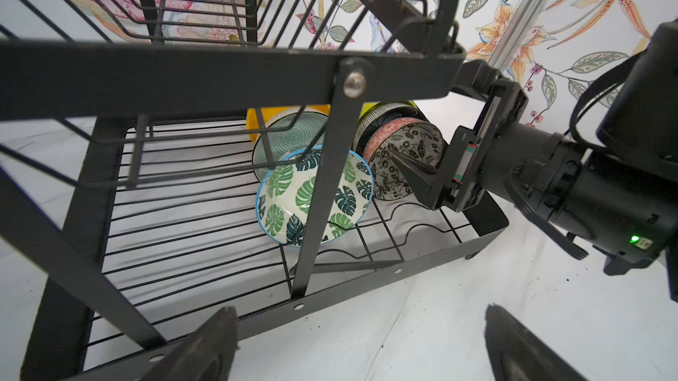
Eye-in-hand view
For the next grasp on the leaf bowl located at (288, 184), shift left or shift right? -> Left, as far as I can tell.
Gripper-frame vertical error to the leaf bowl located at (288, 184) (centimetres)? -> Shift 4.8 cm down.
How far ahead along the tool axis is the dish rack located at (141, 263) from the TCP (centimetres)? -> 13.1 cm forward.
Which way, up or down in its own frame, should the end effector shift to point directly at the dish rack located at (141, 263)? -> Move the gripper down.
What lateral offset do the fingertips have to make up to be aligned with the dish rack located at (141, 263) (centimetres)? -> Probably 21.4 cm left.
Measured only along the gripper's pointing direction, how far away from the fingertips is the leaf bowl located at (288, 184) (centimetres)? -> 19.5 cm or so.
